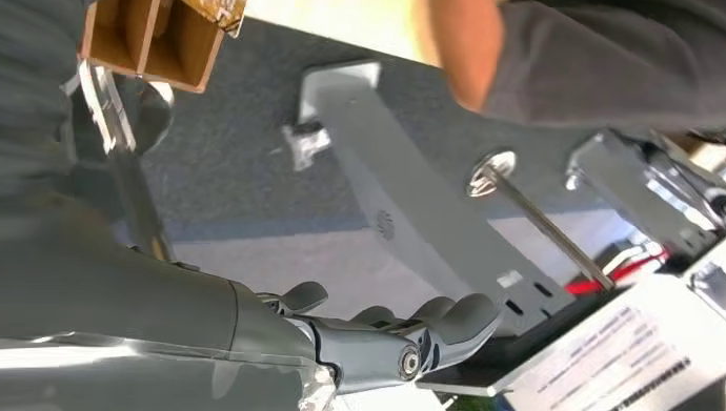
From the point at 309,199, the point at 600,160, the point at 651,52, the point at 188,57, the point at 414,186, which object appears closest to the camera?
the point at 188,57

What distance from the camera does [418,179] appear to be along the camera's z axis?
4.050 ft

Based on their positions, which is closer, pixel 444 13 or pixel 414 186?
pixel 444 13

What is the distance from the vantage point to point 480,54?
45.2cm

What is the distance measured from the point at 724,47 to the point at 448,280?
0.772 meters

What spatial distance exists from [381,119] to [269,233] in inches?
26.85

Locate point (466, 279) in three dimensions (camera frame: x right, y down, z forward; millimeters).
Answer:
(240, 170, 1045)

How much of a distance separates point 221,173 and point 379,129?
516mm

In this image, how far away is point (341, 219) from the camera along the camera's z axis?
192.7 cm

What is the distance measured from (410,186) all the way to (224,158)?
0.584 m

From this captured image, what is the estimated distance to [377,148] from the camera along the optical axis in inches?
50.41

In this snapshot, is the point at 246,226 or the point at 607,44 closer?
the point at 607,44

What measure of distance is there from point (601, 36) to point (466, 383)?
66.6 centimetres

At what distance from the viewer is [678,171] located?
147.2cm

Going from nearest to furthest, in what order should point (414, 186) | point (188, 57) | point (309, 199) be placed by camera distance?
point (188, 57)
point (414, 186)
point (309, 199)

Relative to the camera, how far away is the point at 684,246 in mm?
2411

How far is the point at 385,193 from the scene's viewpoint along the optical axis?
1192 mm

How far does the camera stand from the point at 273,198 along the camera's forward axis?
5.316 feet

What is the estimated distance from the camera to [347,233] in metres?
2.033

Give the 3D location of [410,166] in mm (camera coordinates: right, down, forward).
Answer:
(134, -109, 1261)

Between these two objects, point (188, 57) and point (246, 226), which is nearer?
point (188, 57)

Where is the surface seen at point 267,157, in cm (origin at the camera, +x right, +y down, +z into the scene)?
(-30.8, -15.8, 147.4)

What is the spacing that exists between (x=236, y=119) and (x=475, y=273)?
790 millimetres
